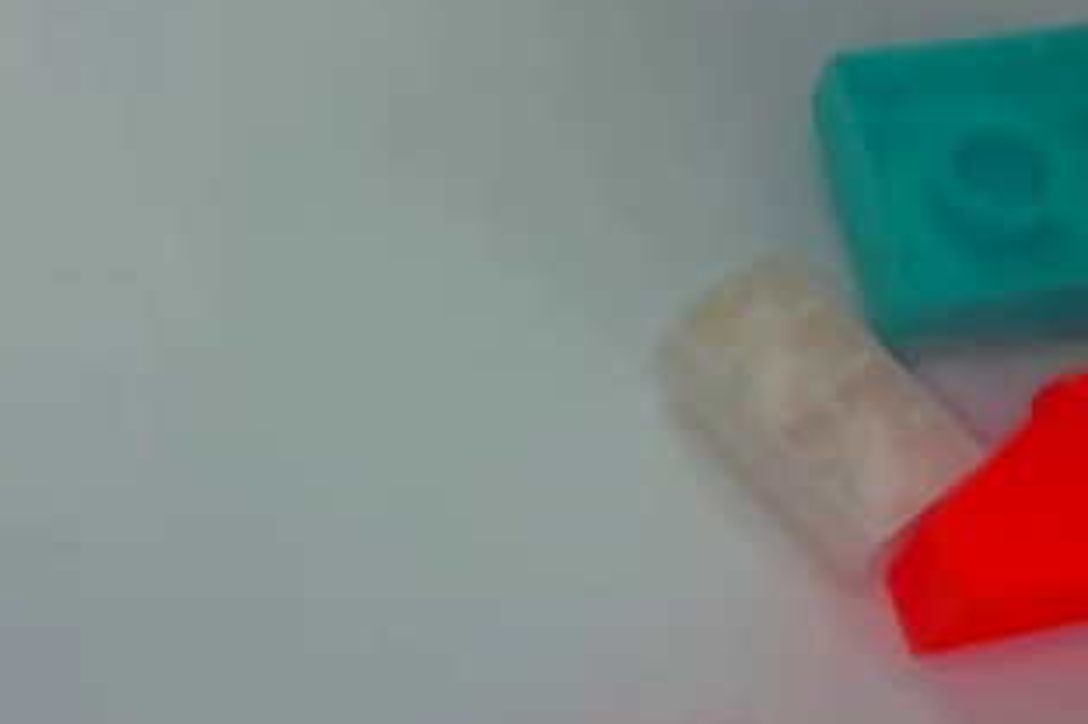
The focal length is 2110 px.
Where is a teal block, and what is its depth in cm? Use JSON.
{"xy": [981, 183], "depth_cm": 23.1}
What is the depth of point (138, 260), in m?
0.23
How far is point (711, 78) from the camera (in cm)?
24.7
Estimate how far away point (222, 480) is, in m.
0.22
